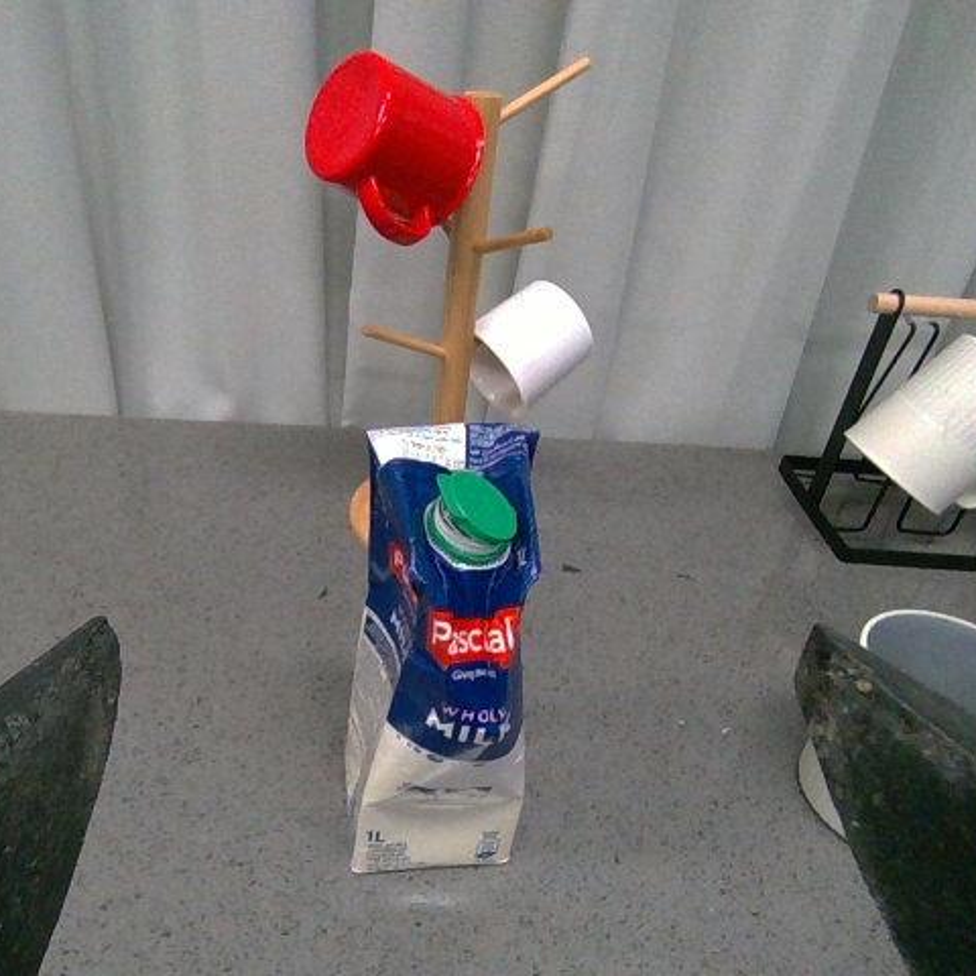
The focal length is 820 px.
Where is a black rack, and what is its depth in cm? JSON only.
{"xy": [869, 519], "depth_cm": 60.6}
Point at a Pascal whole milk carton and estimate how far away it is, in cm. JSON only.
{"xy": [434, 726], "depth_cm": 29.0}
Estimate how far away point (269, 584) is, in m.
0.537
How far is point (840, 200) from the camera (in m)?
0.603
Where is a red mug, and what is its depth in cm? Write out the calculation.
Location: (399, 141)
Endpoints: (311, 110), (468, 188)
Apparent span = √((468 − 311)² + (188 − 110)²) = 175 px
Physical span ≈ 9.2 cm
Depth = focal length × physical span ÷ apparent span = 820 × 9.2 ÷ 175 = 43.1 cm
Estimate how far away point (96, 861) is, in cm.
36.8
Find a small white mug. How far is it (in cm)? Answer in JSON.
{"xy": [944, 436], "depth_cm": 52.1}
